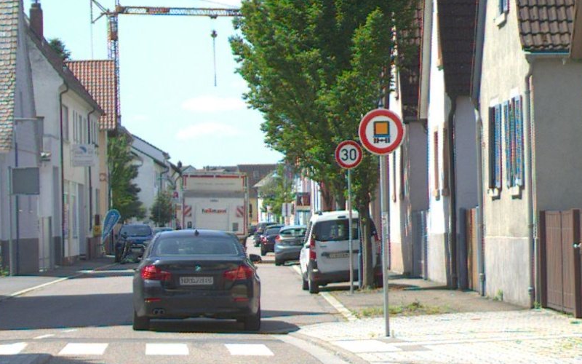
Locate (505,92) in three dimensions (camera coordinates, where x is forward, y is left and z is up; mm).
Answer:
(46862, -4045, 1671)

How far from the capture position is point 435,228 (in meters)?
65.4

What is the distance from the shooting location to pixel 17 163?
77282 millimetres

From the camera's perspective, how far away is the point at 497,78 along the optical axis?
47.7m

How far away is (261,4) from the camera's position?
65.9 metres

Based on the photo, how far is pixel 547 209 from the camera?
40.8m

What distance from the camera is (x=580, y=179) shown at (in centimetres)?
3969

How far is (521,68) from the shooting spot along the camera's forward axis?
1744 inches

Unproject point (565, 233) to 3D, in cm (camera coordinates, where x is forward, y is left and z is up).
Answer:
(3951, -437, -81)

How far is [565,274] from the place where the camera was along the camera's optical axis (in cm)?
3946

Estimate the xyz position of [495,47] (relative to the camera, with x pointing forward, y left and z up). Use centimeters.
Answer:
(5342, -438, 286)

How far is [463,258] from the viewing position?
56572mm
